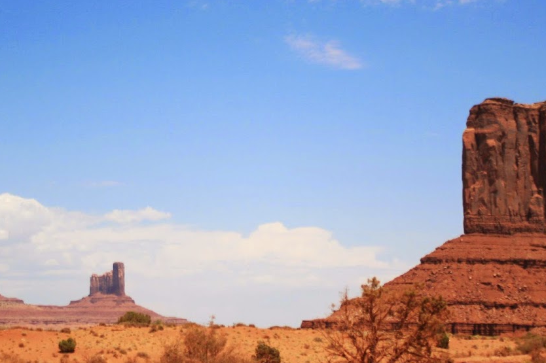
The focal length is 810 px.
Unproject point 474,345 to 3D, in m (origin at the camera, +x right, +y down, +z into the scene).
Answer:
(14.63, 11.95, 59.25)

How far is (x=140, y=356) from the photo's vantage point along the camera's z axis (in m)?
40.7

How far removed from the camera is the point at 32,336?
4861 cm

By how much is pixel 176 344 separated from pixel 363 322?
19.8ft

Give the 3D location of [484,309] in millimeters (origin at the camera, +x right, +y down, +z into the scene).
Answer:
(20634, 12502, 79780)

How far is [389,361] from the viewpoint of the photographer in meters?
23.7

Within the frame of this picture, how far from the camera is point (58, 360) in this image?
39.0 meters

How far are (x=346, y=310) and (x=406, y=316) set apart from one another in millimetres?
2075

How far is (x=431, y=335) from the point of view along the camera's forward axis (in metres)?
23.9

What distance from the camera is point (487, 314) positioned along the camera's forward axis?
3096 inches

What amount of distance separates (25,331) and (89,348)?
9134 millimetres

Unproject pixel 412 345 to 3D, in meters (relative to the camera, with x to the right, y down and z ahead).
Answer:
(4.04, 4.78, 23.72)

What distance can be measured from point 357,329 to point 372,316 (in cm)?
58

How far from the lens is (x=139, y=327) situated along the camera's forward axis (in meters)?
59.3

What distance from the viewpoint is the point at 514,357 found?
38.5 meters

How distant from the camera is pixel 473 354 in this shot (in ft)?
160
